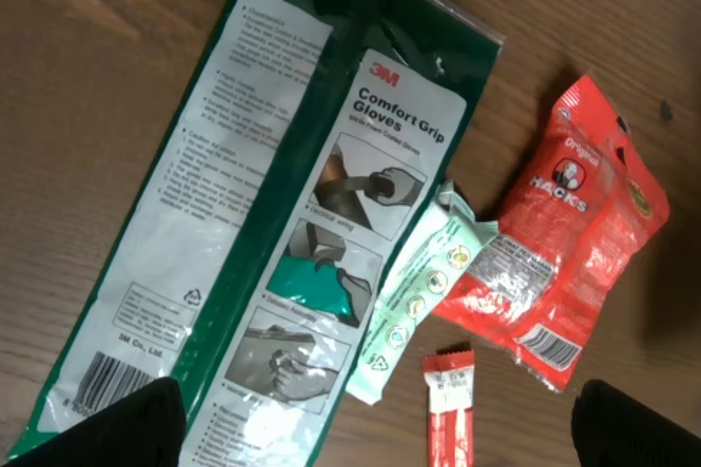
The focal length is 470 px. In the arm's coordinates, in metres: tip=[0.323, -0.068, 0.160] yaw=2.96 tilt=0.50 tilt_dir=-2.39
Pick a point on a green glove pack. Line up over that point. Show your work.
Green glove pack: pixel (259, 241)
Where the gripper would land: (284, 292)
Error right in the picture ~ -0.012 m
Error up in the picture ~ 0.024 m
Picture right, in the arm's axes = (cos(yaw), sin(yaw)) = (cos(2.96), sin(2.96)) = (-0.984, 0.181)
Picture up, in the arm's axes = (-sin(yaw), cos(yaw)) = (-0.181, -0.984)
Move = error right * picture right + error up * picture up = -0.012 * (-0.984, 0.181) + 0.024 * (-0.181, -0.984) = (0.007, -0.026) m
New position = tip + move = (0.323, -0.068) + (0.007, -0.026) = (0.330, -0.094) m
Distance to move = sqrt(0.007**2 + (-0.026)**2) = 0.027 m
Already lined up (within 0.02 m)? 0.027 >= 0.02, so no
